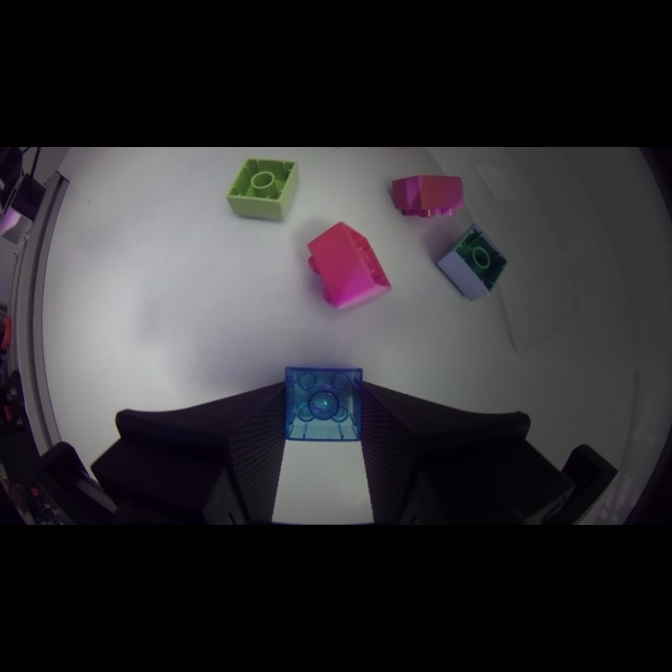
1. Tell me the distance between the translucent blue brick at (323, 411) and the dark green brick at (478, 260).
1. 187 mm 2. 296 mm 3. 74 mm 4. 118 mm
4.
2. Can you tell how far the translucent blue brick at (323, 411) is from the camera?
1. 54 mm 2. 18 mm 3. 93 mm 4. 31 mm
3.
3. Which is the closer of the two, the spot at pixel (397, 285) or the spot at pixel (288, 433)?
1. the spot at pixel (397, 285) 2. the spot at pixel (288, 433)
2.
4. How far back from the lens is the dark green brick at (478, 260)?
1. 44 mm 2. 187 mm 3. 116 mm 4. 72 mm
3.
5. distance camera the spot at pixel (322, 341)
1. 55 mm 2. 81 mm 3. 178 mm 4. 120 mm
4.
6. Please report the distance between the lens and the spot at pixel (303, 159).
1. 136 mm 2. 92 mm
1.
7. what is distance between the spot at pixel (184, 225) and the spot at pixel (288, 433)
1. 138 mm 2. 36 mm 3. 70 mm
1.
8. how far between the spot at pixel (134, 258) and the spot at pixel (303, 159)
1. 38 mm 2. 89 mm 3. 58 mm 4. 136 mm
4.
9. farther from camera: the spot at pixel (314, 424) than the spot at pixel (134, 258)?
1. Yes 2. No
2.
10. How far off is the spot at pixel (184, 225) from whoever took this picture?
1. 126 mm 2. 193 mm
1.
